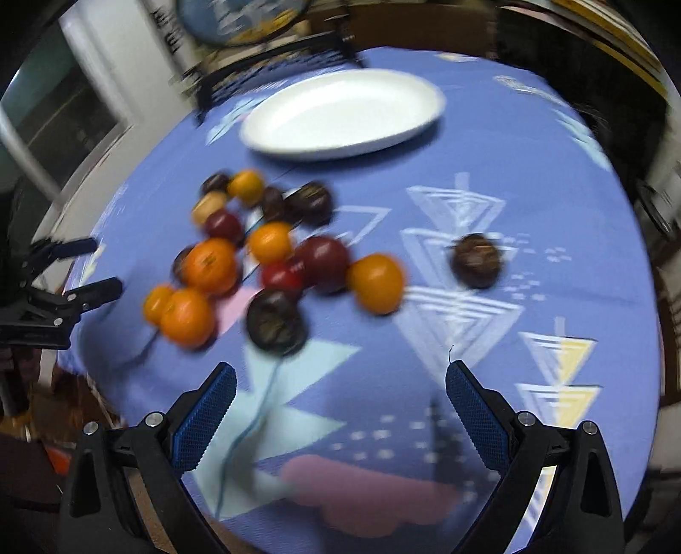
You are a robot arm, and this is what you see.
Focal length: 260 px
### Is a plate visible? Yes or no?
yes

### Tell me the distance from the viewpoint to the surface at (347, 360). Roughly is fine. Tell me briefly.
I'd say 16 cm.

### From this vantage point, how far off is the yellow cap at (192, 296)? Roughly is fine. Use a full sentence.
This image doesn't seem to have a yellow cap in it.

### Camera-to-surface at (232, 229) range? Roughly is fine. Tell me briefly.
Estimated at 21 cm.

